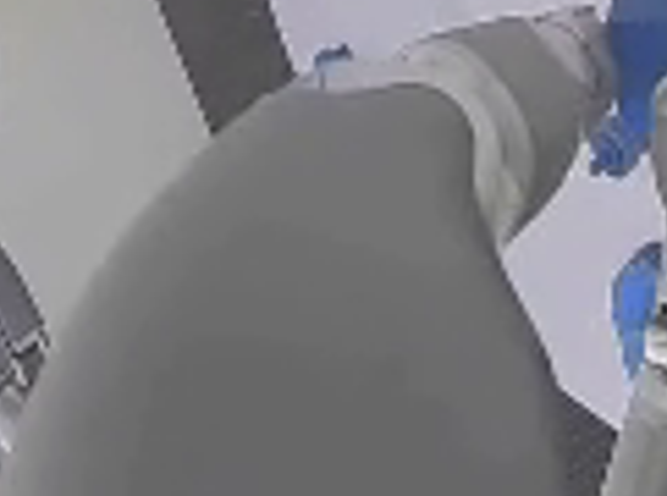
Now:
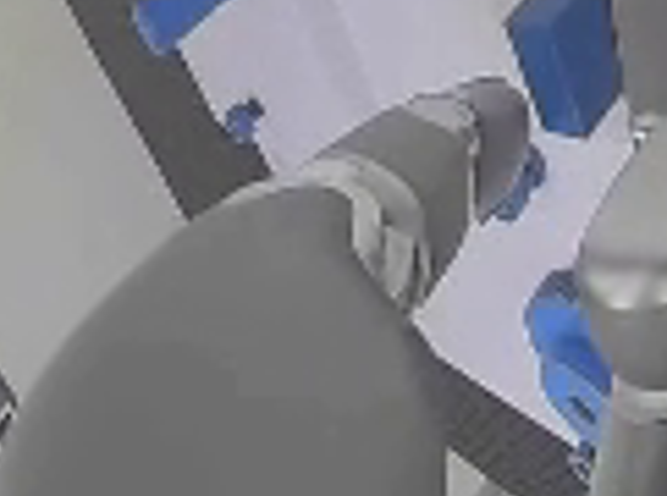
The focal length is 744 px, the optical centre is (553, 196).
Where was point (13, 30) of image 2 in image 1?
out of view
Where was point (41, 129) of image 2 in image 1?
[90, 87]
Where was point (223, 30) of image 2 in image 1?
out of view
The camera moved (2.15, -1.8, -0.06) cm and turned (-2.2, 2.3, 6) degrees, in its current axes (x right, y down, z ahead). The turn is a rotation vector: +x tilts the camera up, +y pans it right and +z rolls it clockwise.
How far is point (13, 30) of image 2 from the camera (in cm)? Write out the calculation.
Same point in image 1: out of view, so can't triangulate
Depth by eye: about 120.9 cm
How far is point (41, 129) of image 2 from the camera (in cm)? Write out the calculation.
Same point in image 1: (90, 87)
Lens distortion: too large to triangulate
Depth by eye: about 129.2 cm
